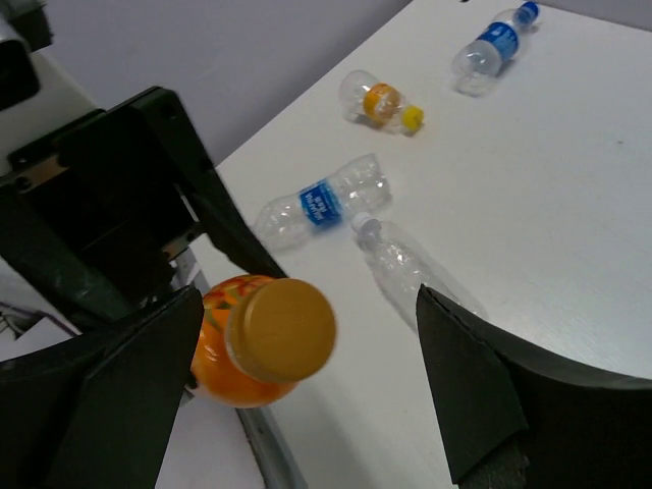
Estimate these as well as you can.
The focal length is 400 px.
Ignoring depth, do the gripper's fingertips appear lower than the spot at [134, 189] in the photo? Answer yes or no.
yes

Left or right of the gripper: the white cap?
right

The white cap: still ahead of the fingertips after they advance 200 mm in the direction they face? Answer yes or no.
yes

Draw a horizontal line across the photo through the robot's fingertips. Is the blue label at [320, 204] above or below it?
above

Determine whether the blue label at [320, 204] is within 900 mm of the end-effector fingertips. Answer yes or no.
yes

